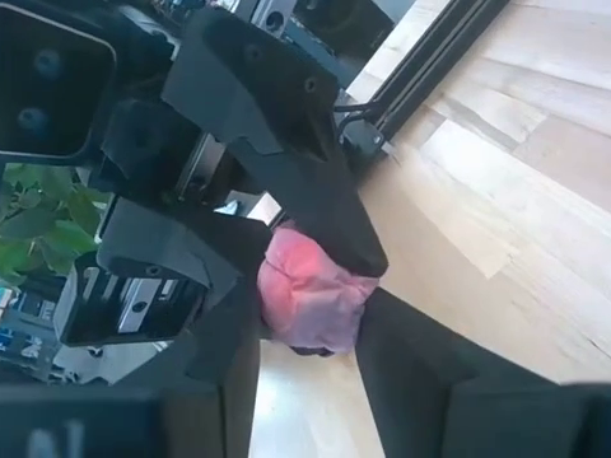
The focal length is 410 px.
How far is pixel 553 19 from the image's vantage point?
17.26 inches

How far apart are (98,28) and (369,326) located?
0.402 feet

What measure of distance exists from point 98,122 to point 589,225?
34.0 cm

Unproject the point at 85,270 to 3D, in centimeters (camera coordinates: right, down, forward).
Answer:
(-8.6, 1.6, 15.4)

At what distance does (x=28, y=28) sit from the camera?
11.2cm

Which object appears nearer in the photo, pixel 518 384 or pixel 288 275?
pixel 518 384

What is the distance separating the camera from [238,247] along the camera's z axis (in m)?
0.13

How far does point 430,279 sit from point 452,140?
0.17m

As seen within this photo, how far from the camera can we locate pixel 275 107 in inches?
4.85

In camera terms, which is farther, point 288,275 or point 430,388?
point 288,275

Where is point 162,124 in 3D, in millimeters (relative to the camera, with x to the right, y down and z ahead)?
(-51, -37, 143)

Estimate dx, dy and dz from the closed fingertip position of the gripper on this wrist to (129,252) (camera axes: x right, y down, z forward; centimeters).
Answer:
(-6.4, -1.0, 3.0)

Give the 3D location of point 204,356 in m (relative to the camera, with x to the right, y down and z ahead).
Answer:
(-0.016, 0.020, 0.063)

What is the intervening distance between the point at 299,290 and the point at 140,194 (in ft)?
0.26

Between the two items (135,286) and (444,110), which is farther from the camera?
(444,110)

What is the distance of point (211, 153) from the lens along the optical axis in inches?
5.97

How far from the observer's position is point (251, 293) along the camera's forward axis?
0.301 feet

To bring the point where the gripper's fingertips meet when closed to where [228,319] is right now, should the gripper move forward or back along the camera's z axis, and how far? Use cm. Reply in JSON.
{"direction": "back", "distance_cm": 3.4}

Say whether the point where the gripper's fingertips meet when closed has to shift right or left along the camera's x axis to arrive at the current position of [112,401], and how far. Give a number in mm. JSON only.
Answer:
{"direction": "left", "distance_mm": 19}

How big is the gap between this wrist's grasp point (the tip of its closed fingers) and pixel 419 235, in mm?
356

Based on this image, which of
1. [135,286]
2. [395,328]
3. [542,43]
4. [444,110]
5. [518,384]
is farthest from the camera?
[444,110]

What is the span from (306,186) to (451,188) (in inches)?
14.41

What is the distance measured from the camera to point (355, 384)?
422mm

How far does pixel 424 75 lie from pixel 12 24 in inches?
20.02

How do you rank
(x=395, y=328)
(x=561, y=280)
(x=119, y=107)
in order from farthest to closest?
(x=561, y=280) > (x=119, y=107) > (x=395, y=328)

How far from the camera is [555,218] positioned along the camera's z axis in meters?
0.34

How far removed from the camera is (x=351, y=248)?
99 millimetres
